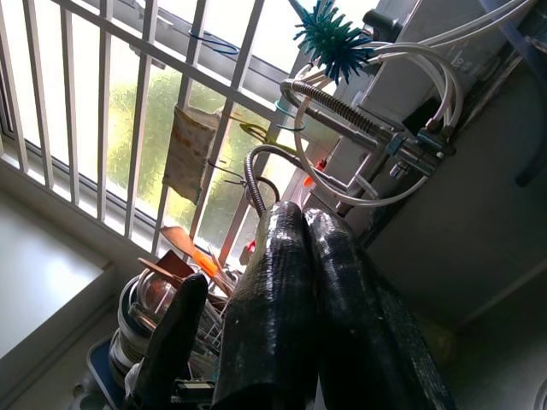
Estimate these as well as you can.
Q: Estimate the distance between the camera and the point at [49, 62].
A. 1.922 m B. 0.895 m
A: B.
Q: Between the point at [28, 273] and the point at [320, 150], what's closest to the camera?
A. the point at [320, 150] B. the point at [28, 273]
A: A.
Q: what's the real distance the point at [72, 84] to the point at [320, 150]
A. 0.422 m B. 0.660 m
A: B.
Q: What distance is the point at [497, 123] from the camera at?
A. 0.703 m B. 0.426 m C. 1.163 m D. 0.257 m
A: B.
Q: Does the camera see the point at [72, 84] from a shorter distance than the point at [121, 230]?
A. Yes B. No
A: A.
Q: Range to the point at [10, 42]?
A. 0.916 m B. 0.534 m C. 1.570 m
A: A.
